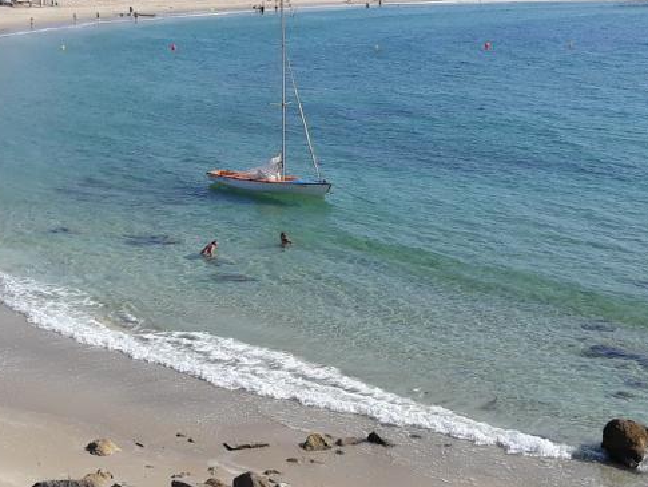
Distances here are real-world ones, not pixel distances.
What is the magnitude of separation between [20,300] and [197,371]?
19.5 ft

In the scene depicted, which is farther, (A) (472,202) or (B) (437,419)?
(A) (472,202)

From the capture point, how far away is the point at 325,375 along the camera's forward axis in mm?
20951

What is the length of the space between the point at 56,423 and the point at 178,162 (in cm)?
2426

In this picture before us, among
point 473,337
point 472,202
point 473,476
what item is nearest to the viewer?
point 473,476

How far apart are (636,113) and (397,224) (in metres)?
26.4

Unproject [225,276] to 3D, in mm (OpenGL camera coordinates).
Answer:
(-2456, -818, -27359)

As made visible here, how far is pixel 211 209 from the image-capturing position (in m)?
34.5

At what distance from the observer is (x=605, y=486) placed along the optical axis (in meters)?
17.1

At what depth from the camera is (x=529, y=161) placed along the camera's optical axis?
42846 millimetres

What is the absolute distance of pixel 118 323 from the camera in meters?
23.5

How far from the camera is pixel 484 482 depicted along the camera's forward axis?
17009mm

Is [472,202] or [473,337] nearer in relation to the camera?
[473,337]

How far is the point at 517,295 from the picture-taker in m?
26.3

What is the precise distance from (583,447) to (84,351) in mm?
9580

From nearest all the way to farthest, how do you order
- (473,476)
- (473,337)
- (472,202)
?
1. (473,476)
2. (473,337)
3. (472,202)

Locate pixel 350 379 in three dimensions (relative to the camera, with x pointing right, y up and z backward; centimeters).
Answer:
(49, -255, -2082)

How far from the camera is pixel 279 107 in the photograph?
56.4 metres

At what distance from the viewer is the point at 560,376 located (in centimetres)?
2127

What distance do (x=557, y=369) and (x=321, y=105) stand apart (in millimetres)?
38816

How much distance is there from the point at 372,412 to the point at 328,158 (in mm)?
25507

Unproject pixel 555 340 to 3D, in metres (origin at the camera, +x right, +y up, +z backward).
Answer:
(4.75, -2.02, -23.29)
